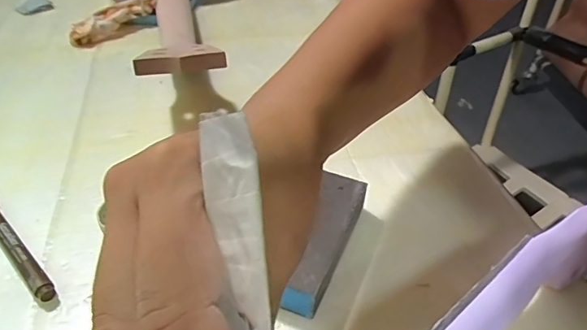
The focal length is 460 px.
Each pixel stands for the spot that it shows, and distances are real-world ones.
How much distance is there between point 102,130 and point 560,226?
13.62 inches

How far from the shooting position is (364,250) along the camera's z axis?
0.988 feet

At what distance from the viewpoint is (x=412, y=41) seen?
254 mm

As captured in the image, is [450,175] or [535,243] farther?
[450,175]

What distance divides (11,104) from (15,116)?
0.02 meters

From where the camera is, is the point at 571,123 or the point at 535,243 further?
the point at 571,123

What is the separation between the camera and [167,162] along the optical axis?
12.2 cm

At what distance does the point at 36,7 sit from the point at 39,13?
0.02m

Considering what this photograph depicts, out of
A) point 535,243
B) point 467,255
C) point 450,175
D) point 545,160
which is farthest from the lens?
point 545,160

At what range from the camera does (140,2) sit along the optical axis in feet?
1.82

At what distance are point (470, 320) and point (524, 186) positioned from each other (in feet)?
3.86

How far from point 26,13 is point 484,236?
2.019 feet

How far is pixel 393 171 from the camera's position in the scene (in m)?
0.36

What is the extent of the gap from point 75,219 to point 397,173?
237 millimetres

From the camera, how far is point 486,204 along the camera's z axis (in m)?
0.34

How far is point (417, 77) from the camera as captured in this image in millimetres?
268

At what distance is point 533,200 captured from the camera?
1206 millimetres

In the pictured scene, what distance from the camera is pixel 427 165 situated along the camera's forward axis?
373 mm

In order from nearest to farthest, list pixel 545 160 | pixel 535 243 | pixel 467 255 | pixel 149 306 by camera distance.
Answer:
1. pixel 149 306
2. pixel 535 243
3. pixel 467 255
4. pixel 545 160

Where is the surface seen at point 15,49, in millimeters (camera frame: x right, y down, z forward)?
(-317, -132, 522)

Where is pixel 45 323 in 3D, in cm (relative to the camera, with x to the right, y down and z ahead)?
(-13.8, 8.8, 25.9)

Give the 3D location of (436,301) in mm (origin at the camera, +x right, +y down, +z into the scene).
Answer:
(85, 81, 273)

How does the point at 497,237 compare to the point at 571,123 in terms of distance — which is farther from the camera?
the point at 571,123
